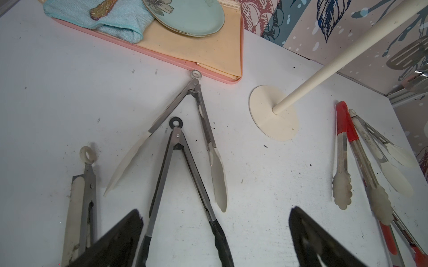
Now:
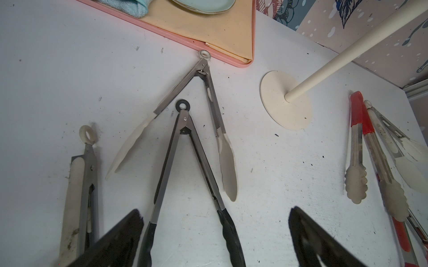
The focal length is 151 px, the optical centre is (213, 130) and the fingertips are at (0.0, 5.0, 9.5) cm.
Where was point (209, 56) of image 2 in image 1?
[200, 76]
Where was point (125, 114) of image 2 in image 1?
[122, 133]
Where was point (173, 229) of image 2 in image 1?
[168, 240]
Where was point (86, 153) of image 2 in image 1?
[86, 172]
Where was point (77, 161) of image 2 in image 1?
[77, 180]
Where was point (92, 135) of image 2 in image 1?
[91, 154]
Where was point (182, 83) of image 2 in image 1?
[175, 101]
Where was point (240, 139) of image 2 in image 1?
[231, 152]
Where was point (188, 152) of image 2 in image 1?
[181, 166]
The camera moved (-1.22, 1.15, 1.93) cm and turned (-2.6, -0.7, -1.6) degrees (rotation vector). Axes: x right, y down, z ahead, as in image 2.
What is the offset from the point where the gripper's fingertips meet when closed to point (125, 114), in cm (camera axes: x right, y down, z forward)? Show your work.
Match in image 1: (122, 133)
Lens distortion: small, but non-square pixels can throw off triangulation
Depth ≈ 21.5 cm
Right of the camera = (x − centre x) × depth ÷ focal length = (125 − 213) × 21.5 ÷ 151 = -12.5 cm
Down from the camera = (y − centre y) × depth ÷ focal length = (114 − 130) × 21.5 ÷ 151 = -2.3 cm
From the fingertips = (right, down, depth) − fingertips = (-12.5, -2.3, 21.5) − (0.0, 5.0, 9.5) = (-12.5, -7.3, 12.0) cm
If I closed now, would that point be between the fingertips? no
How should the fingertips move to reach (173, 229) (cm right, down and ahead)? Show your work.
Match in image 1: (168, 240)
Lens distortion: small
Without the rotation = (168, 240) rotated by (2.6, 0.7, 1.6) degrees = (169, 228)
Parallax in x = 169 − 173 = -4 px, too small to triangulate
Depth ≈ 19.0 cm
Right of the camera ≈ -4.9 cm
Down from the camera ≈ 11.7 cm
From the fingertips = (right, down, depth) − fingertips = (-4.9, 11.7, 19.0) − (0.0, 5.0, 9.5) = (-4.9, 6.7, 9.5) cm
If I closed now, would that point be between the fingertips? no
